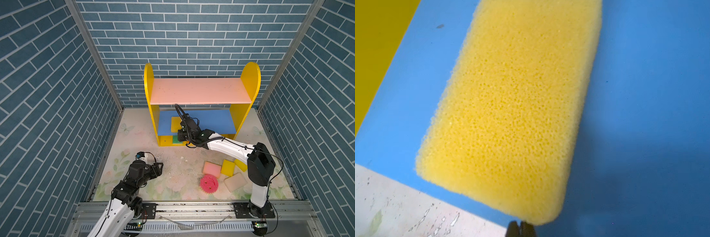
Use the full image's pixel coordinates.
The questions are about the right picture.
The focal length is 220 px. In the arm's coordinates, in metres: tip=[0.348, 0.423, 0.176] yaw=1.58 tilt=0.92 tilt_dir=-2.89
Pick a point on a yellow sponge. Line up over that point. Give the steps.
Yellow sponge: pixel (514, 102)
Spot straight below the gripper: (524, 229)
Gap right in the picture ≈ 0.004 m
Gap up in the picture ≈ 0.051 m
Picture right, in the arm's axes = (cos(yaw), sin(yaw)) = (cos(1.58), sin(1.58)) = (-0.009, 1.000)
Picture up, in the arm's axes = (-sin(yaw), cos(yaw)) = (-1.000, -0.009)
Move = gap right × picture right + gap up × picture up = 0.004 × (-0.009, 1.000) + 0.051 × (-1.000, -0.009) = (-0.051, 0.004) m
New position = tip + move = (0.348, 0.423) + (-0.051, 0.004) = (0.297, 0.427) m
Distance to move = √((-0.051)² + 0.004²) = 0.051 m
Already lined up (within 0.02 m)? 0.051 ≥ 0.02, so no
